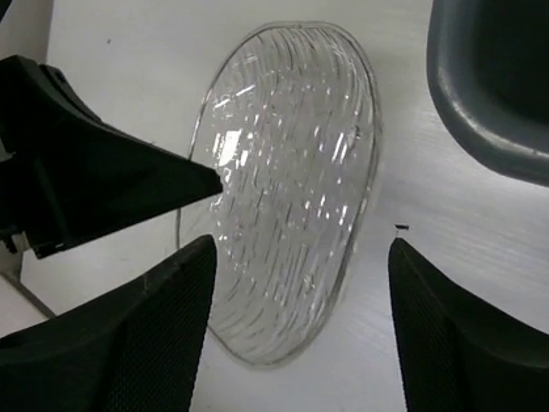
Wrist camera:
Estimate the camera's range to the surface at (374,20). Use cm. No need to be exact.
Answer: 36 cm
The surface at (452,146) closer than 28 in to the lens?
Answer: yes
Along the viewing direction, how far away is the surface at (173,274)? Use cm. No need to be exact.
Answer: 11 cm
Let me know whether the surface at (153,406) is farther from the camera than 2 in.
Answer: yes
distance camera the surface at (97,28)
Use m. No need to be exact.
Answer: 0.61 m
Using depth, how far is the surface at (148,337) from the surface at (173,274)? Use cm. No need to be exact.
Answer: 2 cm
